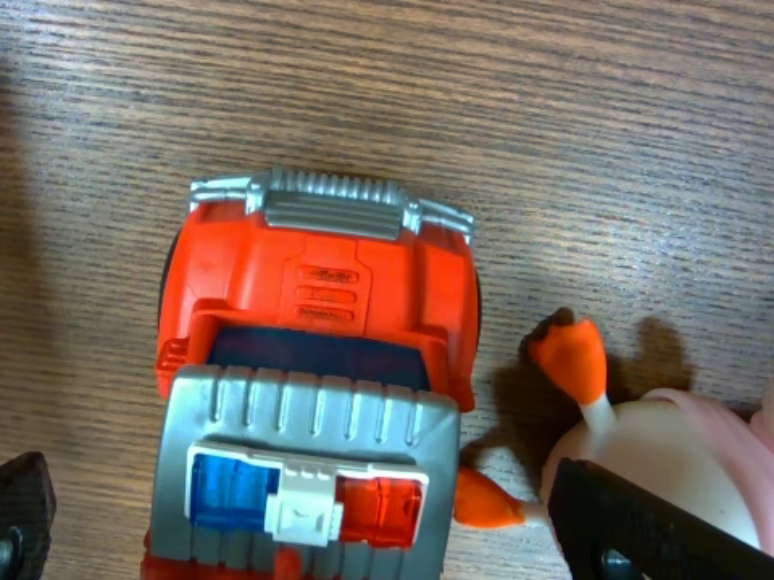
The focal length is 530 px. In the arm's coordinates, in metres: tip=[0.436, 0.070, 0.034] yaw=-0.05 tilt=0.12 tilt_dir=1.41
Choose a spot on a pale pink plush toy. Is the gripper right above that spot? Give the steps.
Pale pink plush toy: pixel (744, 474)
Where the gripper would land: (312, 367)
Offset right in the image ≈ 0.086 m
Offset up in the image ≈ -0.005 m
Image right, in the arm's axes = (cos(yaw), sin(yaw)) = (cos(-0.05), sin(-0.05)) = (0.999, -0.050)
Image up, in the arm's axes = (-sin(yaw), cos(yaw)) = (0.050, 0.999)
Move = offset right × image right + offset up × image up = 0.086 × (0.999, -0.050) + (-0.005) × (0.050, 0.999) = (0.086, -0.009) m
Target = tip + move = (0.436, 0.070) + (0.086, -0.009) = (0.522, 0.061) m
Length of the move = √(0.086² + (-0.009)²) = 0.086 m
Lined up (within 0.02 m)? 0.086 ≥ 0.02, so no
